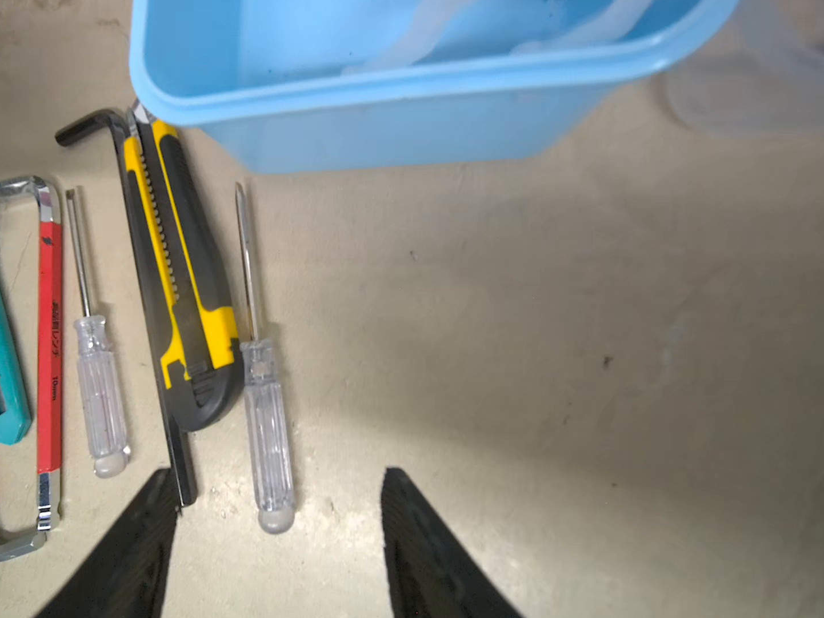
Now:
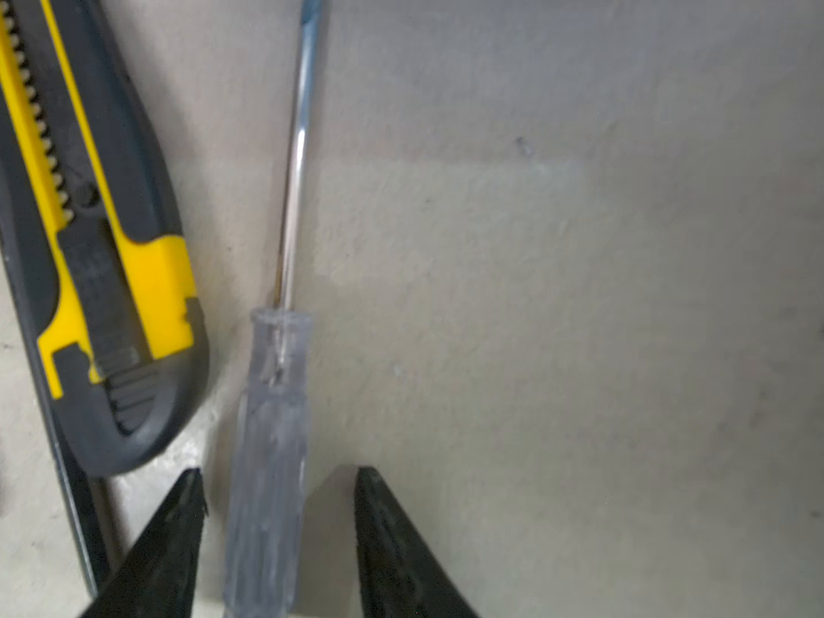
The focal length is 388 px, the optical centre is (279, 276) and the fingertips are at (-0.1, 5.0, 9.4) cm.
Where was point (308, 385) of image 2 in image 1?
[296, 389]
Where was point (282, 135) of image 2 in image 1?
[284, 252]
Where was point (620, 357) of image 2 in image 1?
[477, 376]
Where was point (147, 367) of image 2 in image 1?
[211, 372]
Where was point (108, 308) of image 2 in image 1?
[194, 342]
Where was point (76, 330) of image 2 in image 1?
[178, 353]
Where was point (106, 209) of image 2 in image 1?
[194, 293]
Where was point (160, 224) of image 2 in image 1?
[219, 300]
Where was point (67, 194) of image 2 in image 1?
[177, 286]
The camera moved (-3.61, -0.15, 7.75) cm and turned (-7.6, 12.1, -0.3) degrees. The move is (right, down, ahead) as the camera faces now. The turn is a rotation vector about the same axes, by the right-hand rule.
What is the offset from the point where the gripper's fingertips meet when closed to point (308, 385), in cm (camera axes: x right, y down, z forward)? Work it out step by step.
Same point in image 1: (296, 389)
Lens distortion: small
Corrected for the turn = (296, 389) rotated by (7.6, -12.1, 0.3) degrees = (214, 336)
Parallax in x = 214 - 308 = -94 px
Pixels from centre = 214 - 279 = -65 px
Depth = (focal length * move right - pixels from centre * move ahead) / parallax = (388 * (-3.61) - (-65) * 7.75) / (-94) = (-1400.68 - (-503.75)) / (-94) = -896.93 / (-94) = 9.5 cm
Right of the camera ≈ 0.7 cm
Down from the camera ≈ 2.5 cm
From the fingertips = (right, down, depth) - fingertips = (0.7, 2.5, 9.5) - (-0.1, 5.0, 9.4) = (0.8, -2.5, 0.1) cm
Between the fingers? no
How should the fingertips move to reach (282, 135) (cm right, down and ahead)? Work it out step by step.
Same point in image 1: (284, 252)
Lens distortion: small
Corrected for the turn = (284, 252) rotated by (7.6, -12.1, 0.3) degrees = (201, 198)
Parallax in x = 201 - 282 = -81 px
Pixels from centre = 201 - 279 = -78 px
Depth = (focal length * move right - pixels from centre * move ahead) / parallax = (388 * (-3.61) - (-78) * 7.75) / (-81) = (-1400.68 - (-604.5)) / (-81) = -796.18 / (-81) = 9.8 cm
Right of the camera ≈ 0.1 cm
Down from the camera ≈ -3.4 cm
From the fingertips = (right, down, depth) - fingertips = (0.1, -3.4, 9.8) - (-0.1, 5.0, 9.4) = (0.2, -8.4, 0.4) cm
Between the fingers? no
